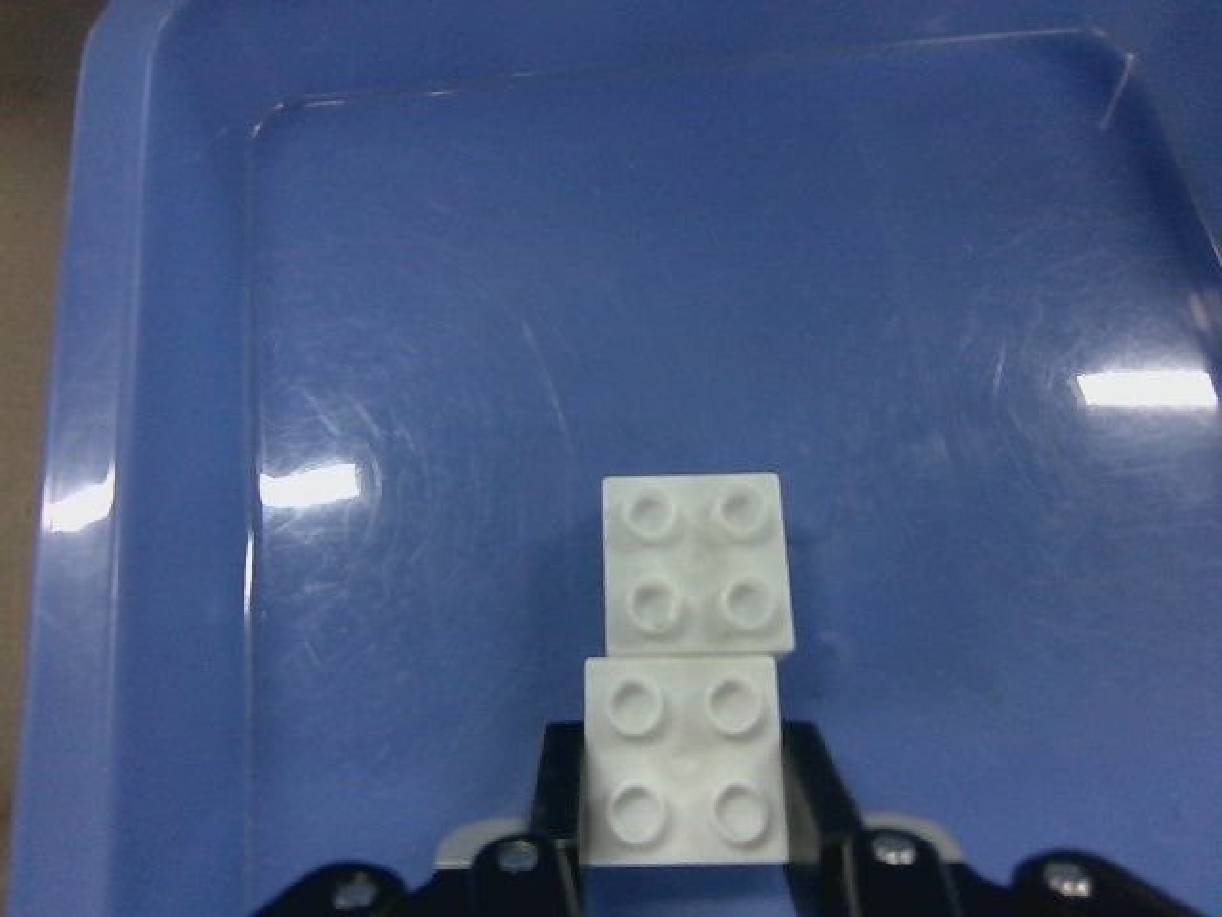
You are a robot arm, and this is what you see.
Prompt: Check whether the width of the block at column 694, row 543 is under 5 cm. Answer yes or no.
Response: yes

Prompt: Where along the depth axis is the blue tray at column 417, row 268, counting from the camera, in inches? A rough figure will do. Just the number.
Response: 8

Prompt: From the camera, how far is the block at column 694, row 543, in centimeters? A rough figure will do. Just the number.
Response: 16

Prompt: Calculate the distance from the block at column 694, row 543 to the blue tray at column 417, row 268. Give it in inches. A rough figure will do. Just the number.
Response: 4

